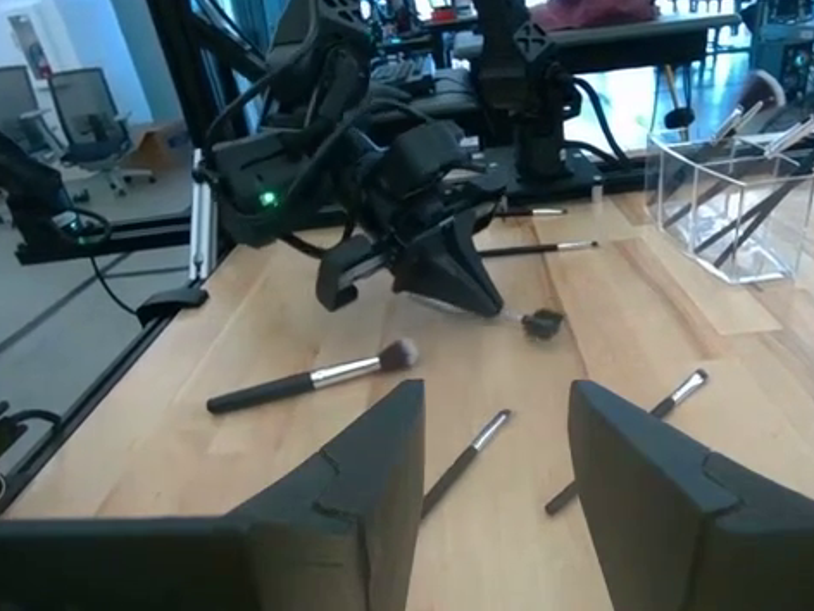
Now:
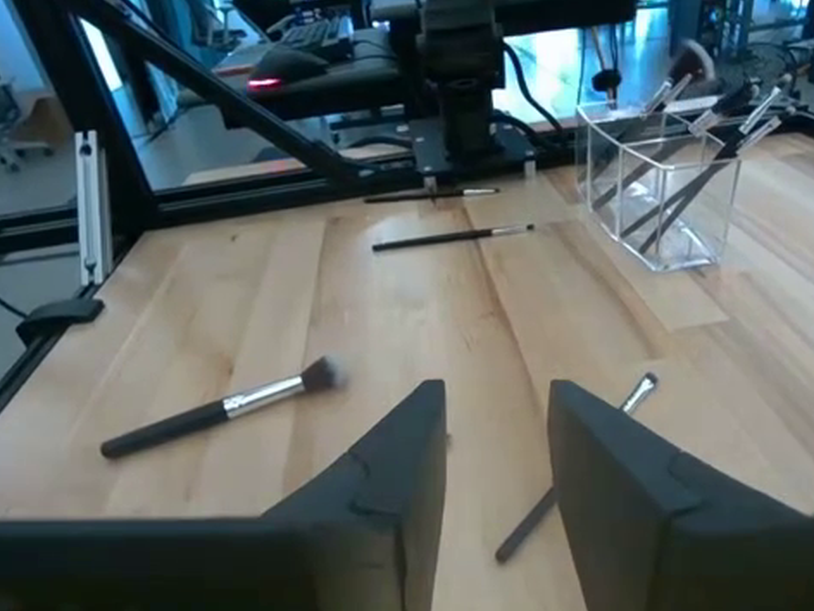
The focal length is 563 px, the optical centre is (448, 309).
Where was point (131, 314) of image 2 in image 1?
[231, 305]
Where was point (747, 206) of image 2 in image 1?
[813, 230]
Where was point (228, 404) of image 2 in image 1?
[314, 376]
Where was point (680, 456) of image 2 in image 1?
on the gripper
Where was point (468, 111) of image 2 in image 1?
[540, 136]
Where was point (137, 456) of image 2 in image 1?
[237, 412]
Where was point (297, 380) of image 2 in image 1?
[374, 360]
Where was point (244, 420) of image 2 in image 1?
[327, 390]
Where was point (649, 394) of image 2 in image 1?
[698, 388]
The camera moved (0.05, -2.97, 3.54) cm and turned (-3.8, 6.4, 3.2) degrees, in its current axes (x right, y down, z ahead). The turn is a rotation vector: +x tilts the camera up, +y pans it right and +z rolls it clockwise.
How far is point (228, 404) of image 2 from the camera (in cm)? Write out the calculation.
Match in image 1: (314, 376)
Lens distortion: small
Corrected for the turn = (314, 376) rotated by (3.8, -6.4, -3.2) degrees = (250, 349)
Disparity in y = 349 - 404 = -55 px
Pixels from centre = 349 - 309 = 40 px
Depth = (focal length * move down - pixels from centre * move ahead) / disparity = (563 * (-2.97) - 40 * 3.54) / (-55) = (-1672.11 - 141.6) / (-55) = -1813.71 / (-55) = 33.0 cm
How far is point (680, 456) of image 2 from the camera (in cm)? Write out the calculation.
Match in image 1: it moves with the camera, so can't triangulate
Depth: about 7.5 cm
